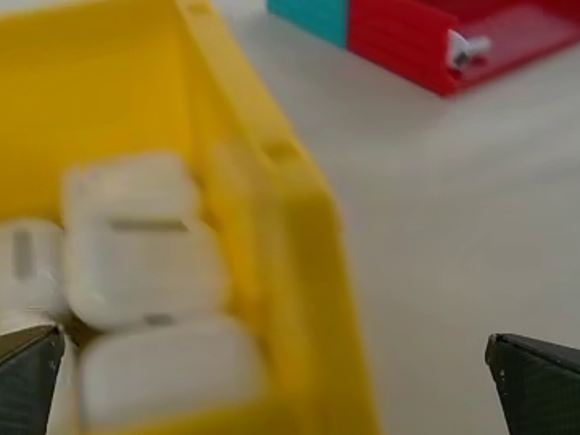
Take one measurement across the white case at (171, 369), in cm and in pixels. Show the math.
True size ~ 4.9 cm
Edges: (80, 389), (257, 351)
Size in the image = sqrt((257 - 80)**2 + (389 - 351)**2) = 181 px
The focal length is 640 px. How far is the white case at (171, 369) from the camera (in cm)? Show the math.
Distance from the camera = focal length * true size / size in the image = 640 * 4.9 / 181 = 17.3 cm
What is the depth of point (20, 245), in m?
0.21
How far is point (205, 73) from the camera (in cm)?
18.1
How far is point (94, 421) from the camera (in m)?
0.16
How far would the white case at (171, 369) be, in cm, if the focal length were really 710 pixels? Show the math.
Distance from the camera = focal length * true size / size in the image = 710 * 4.9 / 181 = 19.2 cm
